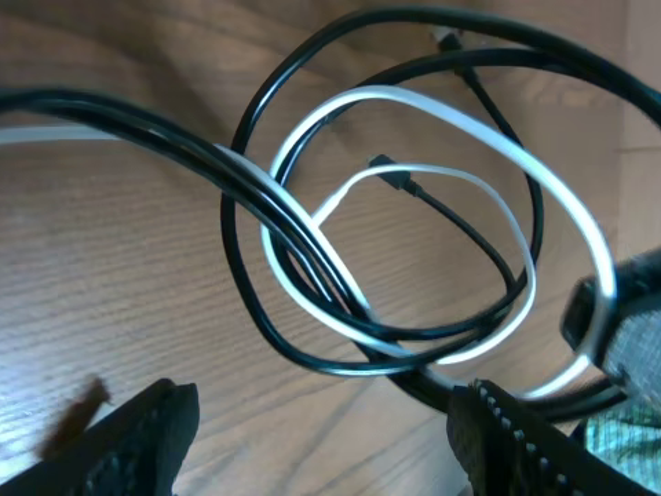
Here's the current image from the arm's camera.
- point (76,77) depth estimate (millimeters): 158
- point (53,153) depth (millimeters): 155
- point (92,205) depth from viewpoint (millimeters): 166
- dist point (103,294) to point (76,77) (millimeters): 80
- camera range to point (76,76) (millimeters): 158
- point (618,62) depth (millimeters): 658
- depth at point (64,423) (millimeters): 165
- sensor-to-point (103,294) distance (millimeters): 172
